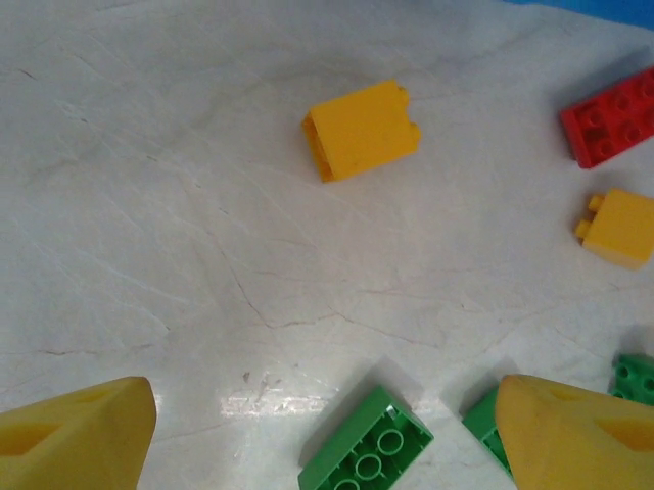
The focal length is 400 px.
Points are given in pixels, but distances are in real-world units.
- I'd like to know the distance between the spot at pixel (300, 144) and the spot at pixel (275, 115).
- about 1.8 centimeters
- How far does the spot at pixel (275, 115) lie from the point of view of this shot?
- about 18.8 centimeters
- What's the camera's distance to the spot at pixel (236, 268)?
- about 19.3 centimeters
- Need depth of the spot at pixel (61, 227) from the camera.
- about 17.8 centimeters
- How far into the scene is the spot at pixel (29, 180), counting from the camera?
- about 17.4 centimeters
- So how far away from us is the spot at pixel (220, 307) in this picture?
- about 19.4 centimeters
